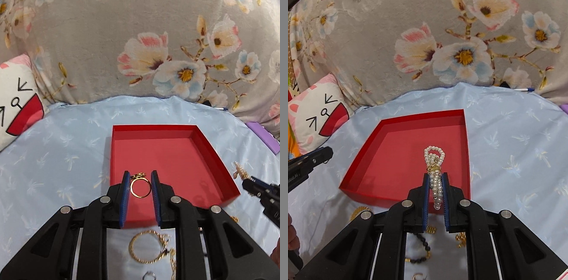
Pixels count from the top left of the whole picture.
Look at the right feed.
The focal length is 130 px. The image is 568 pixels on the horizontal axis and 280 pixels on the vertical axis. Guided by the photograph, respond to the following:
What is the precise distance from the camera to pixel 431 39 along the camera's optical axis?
0.361m

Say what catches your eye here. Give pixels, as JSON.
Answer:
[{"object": "dark bead bracelet", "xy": [422, 247]}, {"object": "white pearl bracelet", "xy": [435, 169]}]

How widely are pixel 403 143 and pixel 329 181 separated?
257 mm

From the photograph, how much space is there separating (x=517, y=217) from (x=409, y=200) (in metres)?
0.185

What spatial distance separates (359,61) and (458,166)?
0.566 metres

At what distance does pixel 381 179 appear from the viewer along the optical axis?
0.273 metres

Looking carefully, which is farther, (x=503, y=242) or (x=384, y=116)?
(x=384, y=116)

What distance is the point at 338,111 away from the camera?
531 millimetres

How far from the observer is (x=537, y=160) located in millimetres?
208

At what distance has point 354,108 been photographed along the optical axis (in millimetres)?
660

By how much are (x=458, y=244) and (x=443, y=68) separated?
0.517 meters

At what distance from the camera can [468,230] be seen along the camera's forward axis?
5.2 centimetres

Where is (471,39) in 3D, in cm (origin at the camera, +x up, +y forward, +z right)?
(33.4, 32.9, 13.6)

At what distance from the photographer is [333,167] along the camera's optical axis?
1.123ft

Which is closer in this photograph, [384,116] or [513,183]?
[513,183]

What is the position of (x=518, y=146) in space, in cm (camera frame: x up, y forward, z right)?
(-1.2, 25.1, 20.4)

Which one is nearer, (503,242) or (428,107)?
(503,242)

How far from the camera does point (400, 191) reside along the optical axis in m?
0.240
